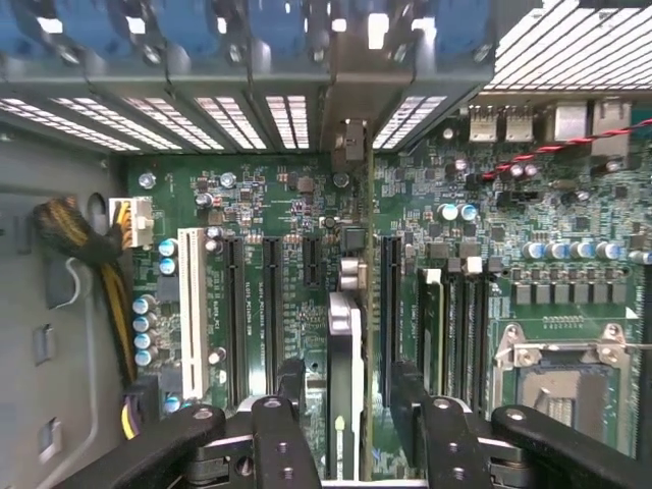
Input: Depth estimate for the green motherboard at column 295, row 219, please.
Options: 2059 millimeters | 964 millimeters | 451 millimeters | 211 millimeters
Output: 211 millimeters
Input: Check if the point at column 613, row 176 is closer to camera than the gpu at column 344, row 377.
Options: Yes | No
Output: No
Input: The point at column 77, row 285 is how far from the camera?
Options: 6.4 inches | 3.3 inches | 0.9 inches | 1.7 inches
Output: 6.4 inches
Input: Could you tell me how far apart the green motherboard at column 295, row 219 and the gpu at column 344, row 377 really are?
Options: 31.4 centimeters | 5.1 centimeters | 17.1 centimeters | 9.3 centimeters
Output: 9.3 centimeters
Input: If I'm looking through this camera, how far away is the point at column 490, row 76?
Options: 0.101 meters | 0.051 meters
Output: 0.101 meters
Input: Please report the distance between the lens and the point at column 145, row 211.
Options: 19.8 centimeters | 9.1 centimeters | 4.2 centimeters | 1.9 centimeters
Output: 19.8 centimeters
